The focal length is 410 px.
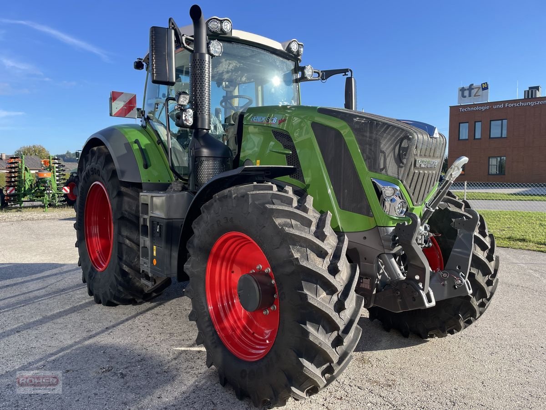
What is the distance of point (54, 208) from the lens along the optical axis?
15.5 metres

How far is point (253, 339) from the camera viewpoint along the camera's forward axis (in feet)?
9.33

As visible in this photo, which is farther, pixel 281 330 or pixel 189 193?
pixel 189 193

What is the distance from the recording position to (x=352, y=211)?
277 centimetres

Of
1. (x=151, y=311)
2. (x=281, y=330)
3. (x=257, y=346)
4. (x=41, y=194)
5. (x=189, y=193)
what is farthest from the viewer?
(x=41, y=194)

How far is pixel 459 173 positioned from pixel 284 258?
5.00 ft

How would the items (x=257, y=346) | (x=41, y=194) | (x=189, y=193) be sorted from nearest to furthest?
(x=257, y=346) → (x=189, y=193) → (x=41, y=194)

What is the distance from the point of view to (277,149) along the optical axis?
10.3ft

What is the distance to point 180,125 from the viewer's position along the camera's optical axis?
3.35m

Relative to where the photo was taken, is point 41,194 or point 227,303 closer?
point 227,303

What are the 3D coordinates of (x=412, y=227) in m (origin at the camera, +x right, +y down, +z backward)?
(0.86, 0.14, -2.51)

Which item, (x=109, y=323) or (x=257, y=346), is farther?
(x=109, y=323)

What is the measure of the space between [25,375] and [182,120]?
220 centimetres

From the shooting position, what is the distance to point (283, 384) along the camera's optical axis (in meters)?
2.23

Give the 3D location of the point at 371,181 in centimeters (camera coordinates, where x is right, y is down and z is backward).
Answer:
(67, -15, -273)

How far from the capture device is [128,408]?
2.47 meters

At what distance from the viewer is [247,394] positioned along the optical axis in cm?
250

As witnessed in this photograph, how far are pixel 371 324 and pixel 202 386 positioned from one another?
184cm

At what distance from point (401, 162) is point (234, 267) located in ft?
4.61

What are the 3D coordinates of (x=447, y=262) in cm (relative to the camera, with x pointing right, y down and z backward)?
(132, 44, -309)

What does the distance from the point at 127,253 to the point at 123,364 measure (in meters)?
1.26

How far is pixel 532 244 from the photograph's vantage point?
827cm

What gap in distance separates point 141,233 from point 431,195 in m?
2.59
